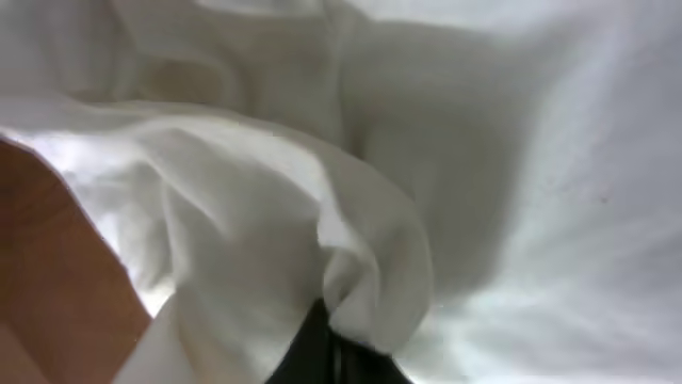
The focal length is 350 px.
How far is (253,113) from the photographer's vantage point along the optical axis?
0.300ft

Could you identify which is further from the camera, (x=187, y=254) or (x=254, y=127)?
(x=187, y=254)

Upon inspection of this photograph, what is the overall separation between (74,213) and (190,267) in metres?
0.150

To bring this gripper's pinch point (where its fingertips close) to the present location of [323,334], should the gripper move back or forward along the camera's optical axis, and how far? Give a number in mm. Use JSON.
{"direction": "back", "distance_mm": 23}

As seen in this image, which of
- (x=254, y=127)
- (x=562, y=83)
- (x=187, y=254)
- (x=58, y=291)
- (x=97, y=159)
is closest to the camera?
(x=562, y=83)

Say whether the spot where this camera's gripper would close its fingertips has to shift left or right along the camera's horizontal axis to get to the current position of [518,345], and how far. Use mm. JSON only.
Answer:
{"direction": "right", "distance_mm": 45}

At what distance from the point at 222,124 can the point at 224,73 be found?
0.043 ft

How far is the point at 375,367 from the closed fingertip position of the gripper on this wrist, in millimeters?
37

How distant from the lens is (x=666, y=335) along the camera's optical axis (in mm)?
71

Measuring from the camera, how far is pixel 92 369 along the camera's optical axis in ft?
1.196

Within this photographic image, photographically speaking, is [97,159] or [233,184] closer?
[233,184]

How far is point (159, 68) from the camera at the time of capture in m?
0.093

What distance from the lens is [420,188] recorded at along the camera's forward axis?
84 millimetres

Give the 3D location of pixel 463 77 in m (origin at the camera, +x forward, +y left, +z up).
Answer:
(0.070, -0.024, 0.023)

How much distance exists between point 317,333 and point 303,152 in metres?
0.042

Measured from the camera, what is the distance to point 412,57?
7.2cm

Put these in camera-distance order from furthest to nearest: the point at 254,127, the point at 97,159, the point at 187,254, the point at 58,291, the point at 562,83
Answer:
the point at 58,291 → the point at 97,159 → the point at 187,254 → the point at 254,127 → the point at 562,83

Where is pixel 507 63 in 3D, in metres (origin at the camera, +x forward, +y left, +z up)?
(0.065, -0.031, 0.024)

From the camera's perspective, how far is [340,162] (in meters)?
0.087

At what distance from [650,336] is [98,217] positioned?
0.191 metres

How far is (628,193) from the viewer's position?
0.063 m

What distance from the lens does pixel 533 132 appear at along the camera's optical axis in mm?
67

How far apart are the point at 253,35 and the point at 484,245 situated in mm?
74

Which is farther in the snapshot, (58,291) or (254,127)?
(58,291)

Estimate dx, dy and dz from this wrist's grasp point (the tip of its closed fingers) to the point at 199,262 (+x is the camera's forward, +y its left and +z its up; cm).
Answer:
(1.8, 4.6, 1.1)

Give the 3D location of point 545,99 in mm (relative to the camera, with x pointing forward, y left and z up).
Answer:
(64, -38, 17)
